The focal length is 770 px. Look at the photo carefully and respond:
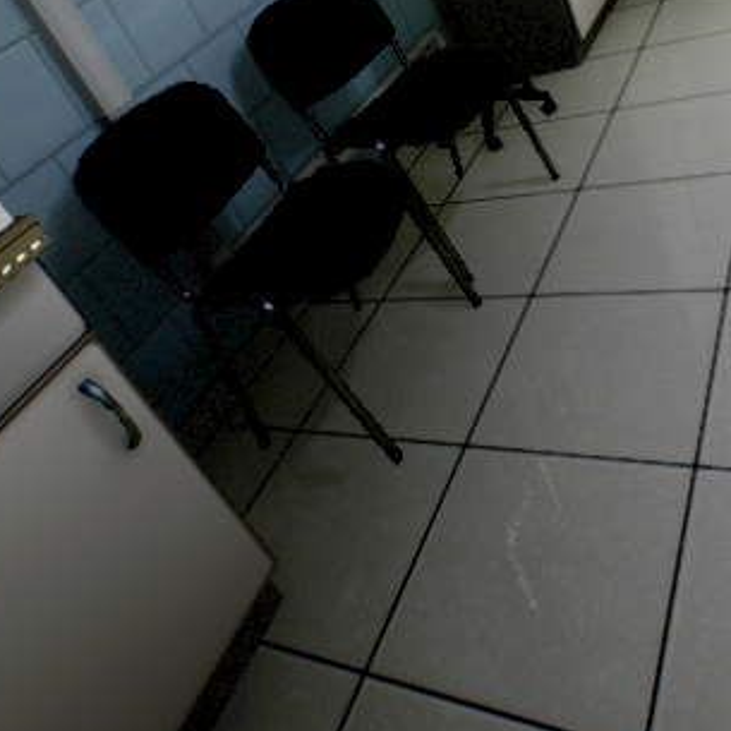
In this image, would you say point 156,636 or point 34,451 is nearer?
point 34,451

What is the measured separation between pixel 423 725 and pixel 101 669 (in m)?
0.52

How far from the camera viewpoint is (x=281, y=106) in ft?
7.82

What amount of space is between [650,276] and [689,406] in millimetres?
443

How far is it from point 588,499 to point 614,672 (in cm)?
32

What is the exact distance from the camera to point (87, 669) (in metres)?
1.32

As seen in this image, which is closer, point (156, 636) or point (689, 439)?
point (156, 636)

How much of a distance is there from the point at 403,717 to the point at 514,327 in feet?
3.07

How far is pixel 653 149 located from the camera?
228 cm

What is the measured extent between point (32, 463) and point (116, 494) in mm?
159

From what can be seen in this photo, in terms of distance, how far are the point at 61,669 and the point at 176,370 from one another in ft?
3.14

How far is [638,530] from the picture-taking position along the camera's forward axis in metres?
1.43

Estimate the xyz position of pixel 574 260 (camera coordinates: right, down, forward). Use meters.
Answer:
(0.58, -0.30, 2.06)

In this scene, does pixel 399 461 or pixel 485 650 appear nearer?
pixel 485 650

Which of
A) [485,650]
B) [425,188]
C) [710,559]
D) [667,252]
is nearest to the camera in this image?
[710,559]

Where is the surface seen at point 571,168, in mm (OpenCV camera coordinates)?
(685, -653, 2412)

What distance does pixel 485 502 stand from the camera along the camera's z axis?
1.64 meters

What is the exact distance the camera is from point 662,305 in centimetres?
179

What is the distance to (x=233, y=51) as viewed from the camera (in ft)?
7.25

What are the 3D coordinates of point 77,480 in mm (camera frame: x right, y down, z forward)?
(-434, 160, 1275)

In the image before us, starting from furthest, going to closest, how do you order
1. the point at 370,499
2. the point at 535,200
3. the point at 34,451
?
the point at 535,200
the point at 370,499
the point at 34,451

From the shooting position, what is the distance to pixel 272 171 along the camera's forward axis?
202 centimetres

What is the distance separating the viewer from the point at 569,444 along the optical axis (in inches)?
64.4
